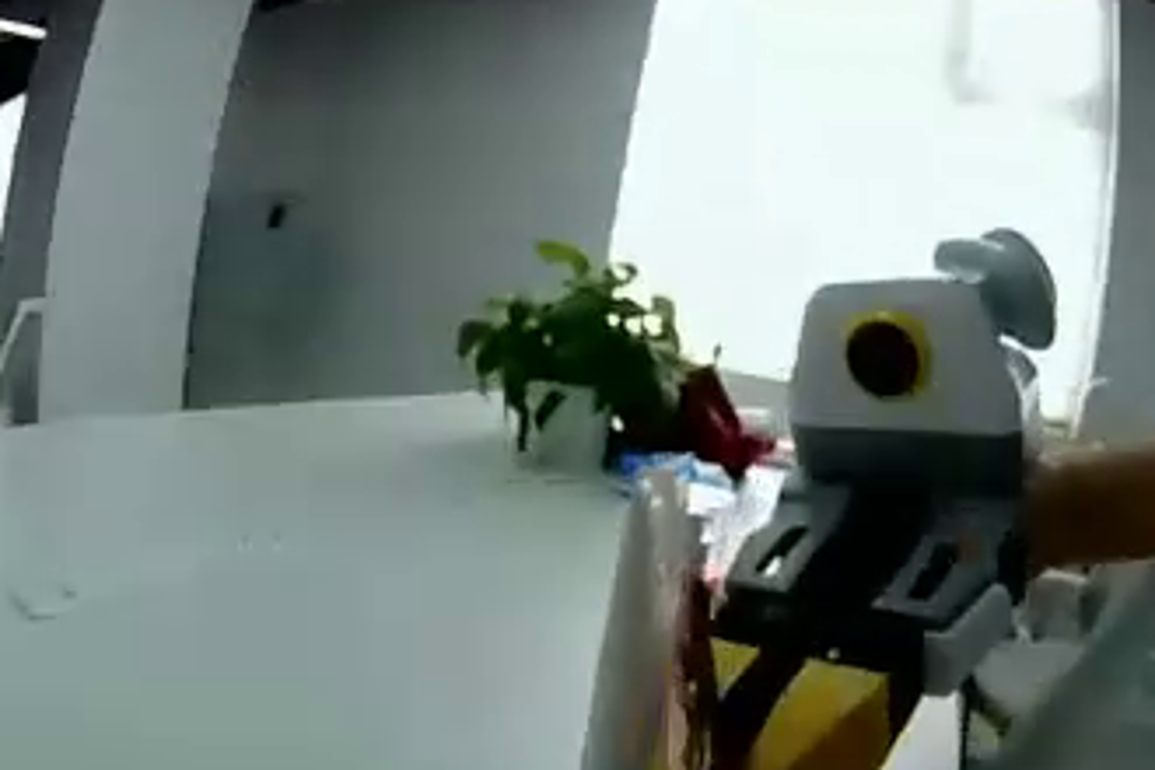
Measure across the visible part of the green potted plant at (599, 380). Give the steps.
Real size ≈ 32.4 cm
Edge pixels: (510, 295), (659, 437)
Apparent size = √((659 - 510)² + (437 - 295)²) = 206 px
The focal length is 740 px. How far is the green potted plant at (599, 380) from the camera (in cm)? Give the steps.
Depth = focal length · real size / apparent size = 740 · 32.4 / 206 = 116.4 cm
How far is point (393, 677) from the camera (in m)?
0.441
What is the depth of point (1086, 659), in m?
0.363
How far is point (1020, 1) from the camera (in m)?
2.123
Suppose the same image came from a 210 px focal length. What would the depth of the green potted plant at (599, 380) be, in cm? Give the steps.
Depth = focal length · real size / apparent size = 210 · 32.4 / 206 = 33.0 cm
